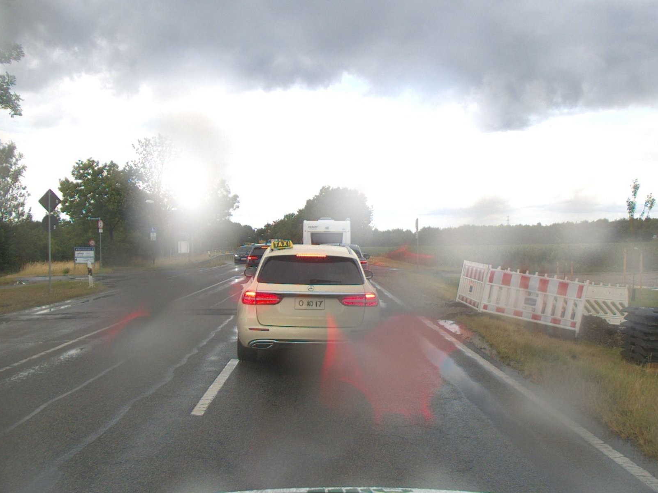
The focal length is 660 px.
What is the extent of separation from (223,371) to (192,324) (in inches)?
186

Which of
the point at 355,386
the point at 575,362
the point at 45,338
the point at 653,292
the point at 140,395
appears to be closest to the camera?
the point at 140,395

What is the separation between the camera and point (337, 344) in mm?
7564

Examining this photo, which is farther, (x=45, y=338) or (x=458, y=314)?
(x=458, y=314)

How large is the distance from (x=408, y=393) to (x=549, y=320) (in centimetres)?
729

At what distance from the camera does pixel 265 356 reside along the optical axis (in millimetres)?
7443

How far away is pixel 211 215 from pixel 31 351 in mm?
71031

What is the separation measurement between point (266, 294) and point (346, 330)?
38.8 inches

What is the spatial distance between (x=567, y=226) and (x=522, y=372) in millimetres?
20491

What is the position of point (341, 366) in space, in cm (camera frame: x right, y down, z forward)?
(14, 130, 756)

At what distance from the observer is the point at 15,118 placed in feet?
82.1

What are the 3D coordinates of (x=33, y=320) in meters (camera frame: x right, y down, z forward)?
(-6.37, 1.51, 14.27)

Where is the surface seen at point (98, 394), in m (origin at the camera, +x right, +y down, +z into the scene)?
(-2.32, 1.42, 6.66)

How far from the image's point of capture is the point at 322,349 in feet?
24.7

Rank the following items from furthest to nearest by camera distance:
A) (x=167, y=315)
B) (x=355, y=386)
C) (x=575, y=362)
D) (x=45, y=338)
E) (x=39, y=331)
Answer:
(x=167, y=315), (x=39, y=331), (x=45, y=338), (x=575, y=362), (x=355, y=386)

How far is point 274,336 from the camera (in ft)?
24.6

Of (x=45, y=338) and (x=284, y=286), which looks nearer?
(x=284, y=286)

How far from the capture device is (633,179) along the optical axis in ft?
70.0

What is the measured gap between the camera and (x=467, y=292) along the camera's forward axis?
15.8 metres

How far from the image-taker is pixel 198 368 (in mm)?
8047

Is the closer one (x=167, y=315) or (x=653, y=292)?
(x=167, y=315)

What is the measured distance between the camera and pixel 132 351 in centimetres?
949

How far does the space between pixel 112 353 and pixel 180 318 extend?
15.3ft
